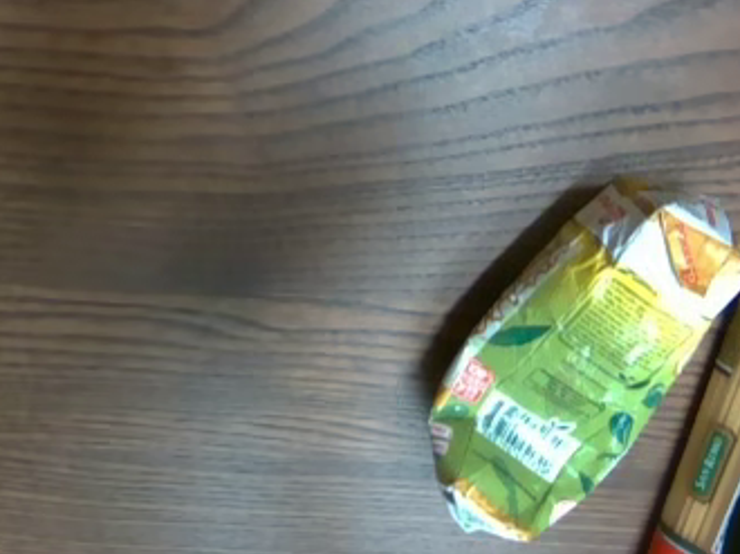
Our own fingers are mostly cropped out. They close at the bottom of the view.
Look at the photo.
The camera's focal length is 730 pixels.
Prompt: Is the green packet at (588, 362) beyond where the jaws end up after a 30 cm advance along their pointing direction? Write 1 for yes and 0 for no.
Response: 0

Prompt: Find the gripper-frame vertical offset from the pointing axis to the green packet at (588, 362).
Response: down: 6.3 cm

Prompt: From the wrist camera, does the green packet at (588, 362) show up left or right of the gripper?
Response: right

